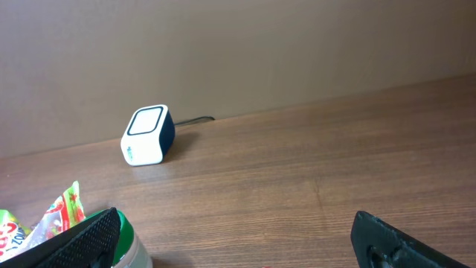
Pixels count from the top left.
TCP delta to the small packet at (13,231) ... Left by 31 cm, down by 19 cm, forward by 17 cm.
